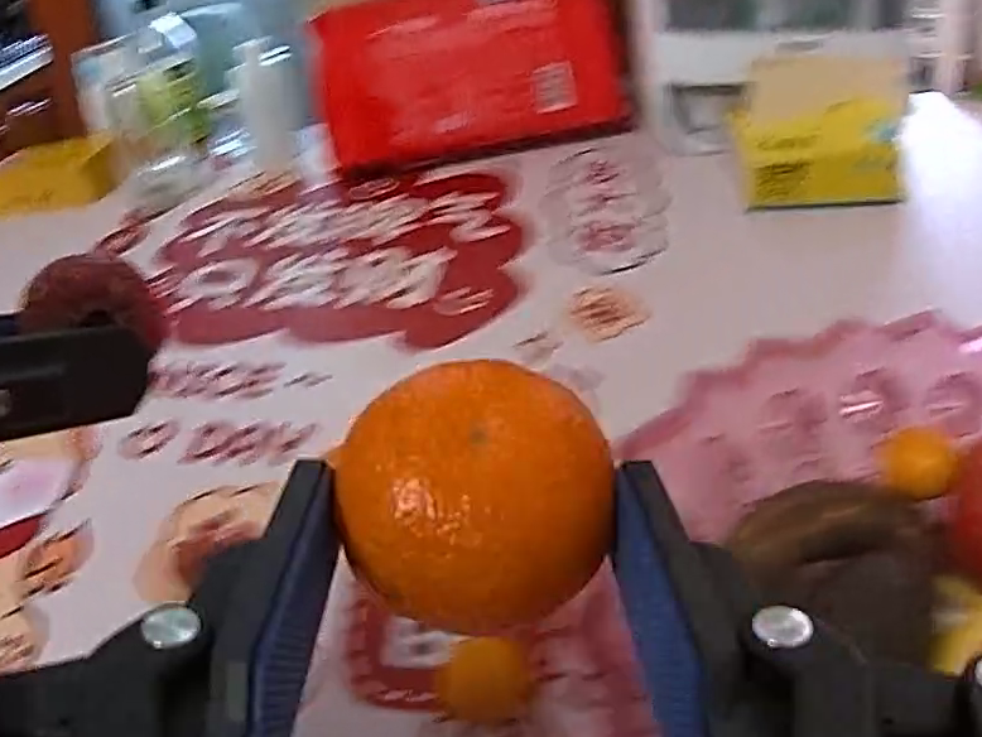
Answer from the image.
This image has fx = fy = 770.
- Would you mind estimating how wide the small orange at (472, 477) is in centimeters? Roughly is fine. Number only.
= 4
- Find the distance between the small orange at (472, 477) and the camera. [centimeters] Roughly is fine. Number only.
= 10
